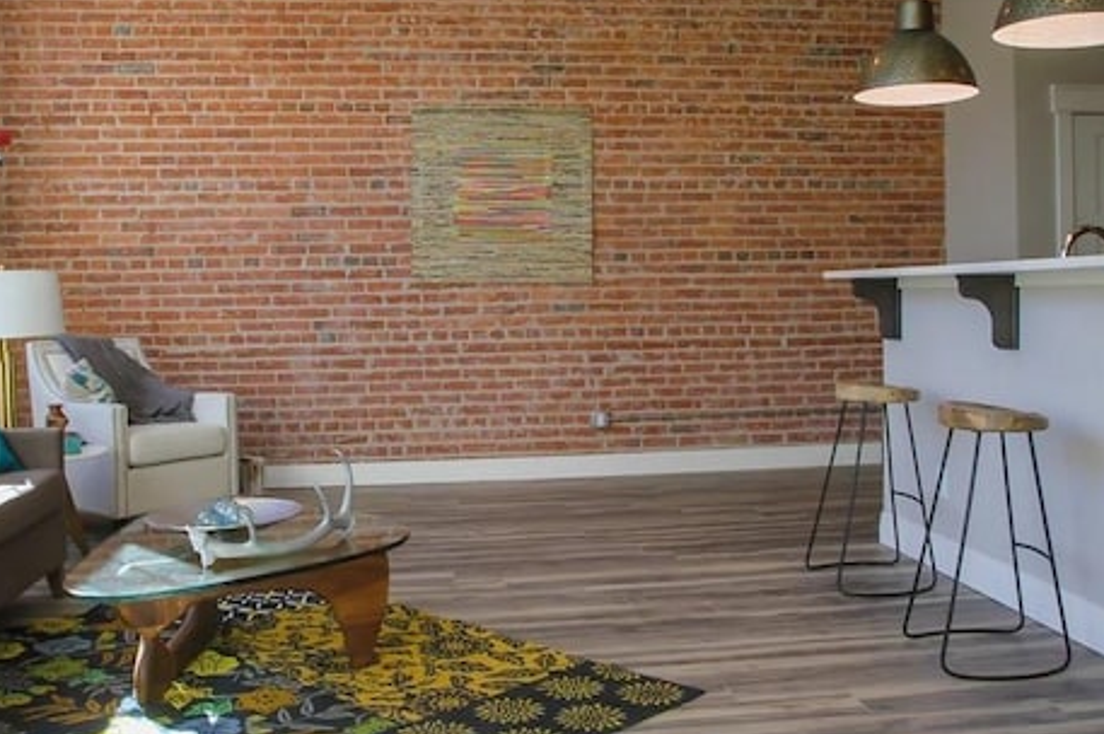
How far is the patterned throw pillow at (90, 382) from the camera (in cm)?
492.0
